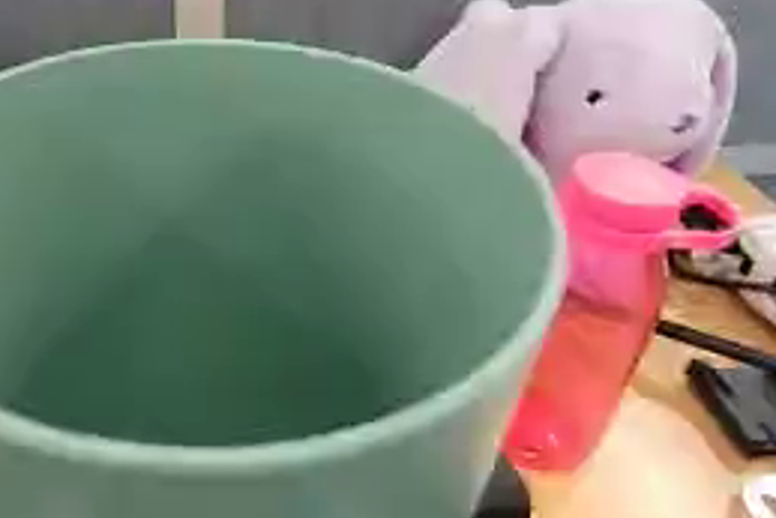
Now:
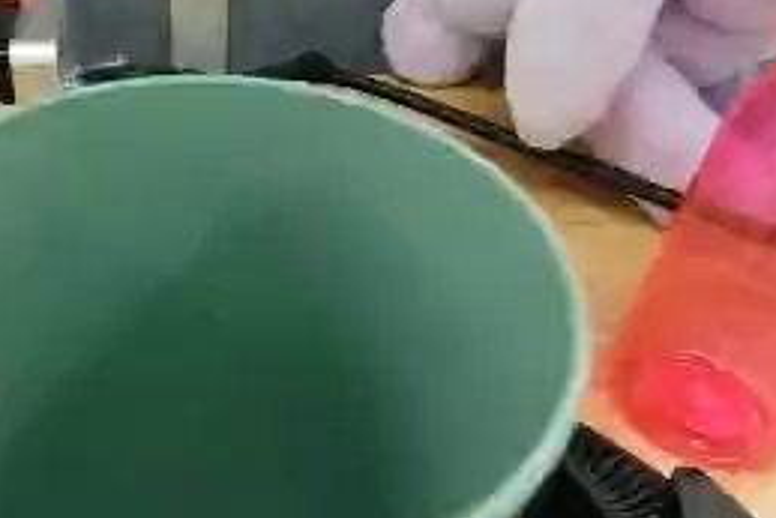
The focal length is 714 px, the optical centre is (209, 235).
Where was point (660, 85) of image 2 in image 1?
hidden
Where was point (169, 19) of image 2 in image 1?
hidden
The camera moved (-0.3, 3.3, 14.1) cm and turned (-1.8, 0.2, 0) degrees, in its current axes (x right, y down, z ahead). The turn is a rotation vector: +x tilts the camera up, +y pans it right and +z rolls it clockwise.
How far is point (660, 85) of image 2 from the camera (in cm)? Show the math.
In image 1: hidden, so can't triangulate
Depth by eye ≈ 36.0 cm
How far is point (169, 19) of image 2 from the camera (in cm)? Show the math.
In image 1: hidden, so can't triangulate
Depth by eye ≈ 53.5 cm
